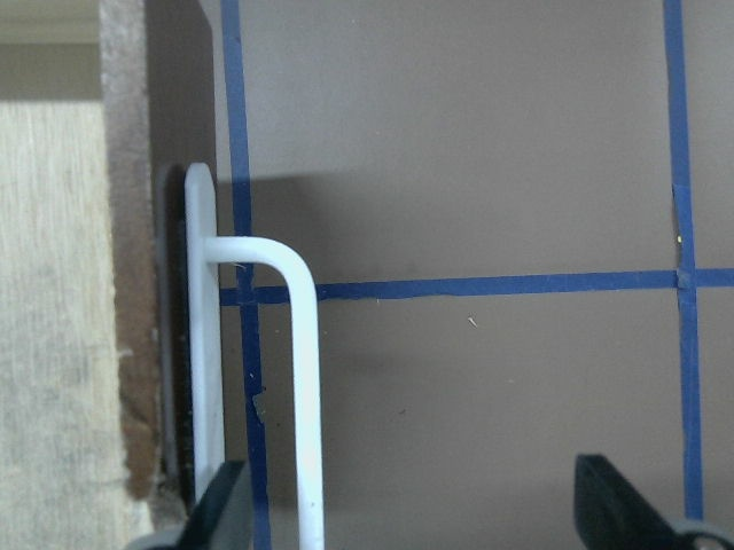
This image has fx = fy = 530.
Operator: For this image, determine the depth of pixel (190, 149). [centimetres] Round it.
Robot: 15 centimetres.
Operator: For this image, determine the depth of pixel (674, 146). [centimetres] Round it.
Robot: 28 centimetres.
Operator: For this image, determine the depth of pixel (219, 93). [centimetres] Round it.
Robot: 29 centimetres.
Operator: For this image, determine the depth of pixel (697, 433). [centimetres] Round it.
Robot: 29 centimetres.
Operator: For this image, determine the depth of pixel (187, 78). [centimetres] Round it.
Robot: 15 centimetres.
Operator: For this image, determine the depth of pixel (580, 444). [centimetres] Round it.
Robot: 29 centimetres.
